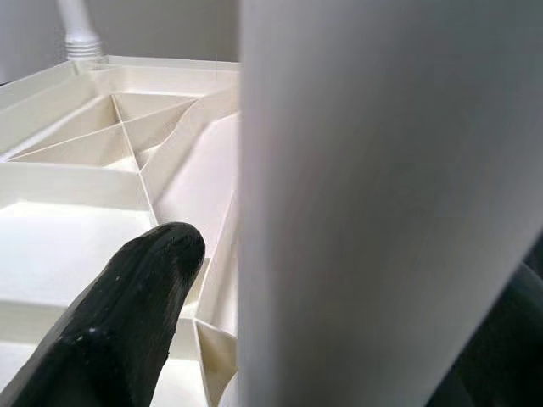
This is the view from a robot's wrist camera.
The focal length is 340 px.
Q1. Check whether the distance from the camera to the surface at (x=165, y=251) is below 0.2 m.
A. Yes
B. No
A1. A.

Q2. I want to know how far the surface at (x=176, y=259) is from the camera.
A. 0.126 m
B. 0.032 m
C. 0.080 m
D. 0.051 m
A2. C.

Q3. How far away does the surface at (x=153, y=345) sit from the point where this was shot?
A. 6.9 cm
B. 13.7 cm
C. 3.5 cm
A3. A.

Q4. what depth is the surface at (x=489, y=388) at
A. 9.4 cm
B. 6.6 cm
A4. B.

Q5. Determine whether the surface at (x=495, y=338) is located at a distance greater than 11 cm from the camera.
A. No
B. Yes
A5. A.

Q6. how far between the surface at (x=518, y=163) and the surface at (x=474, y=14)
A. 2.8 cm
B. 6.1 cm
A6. A.

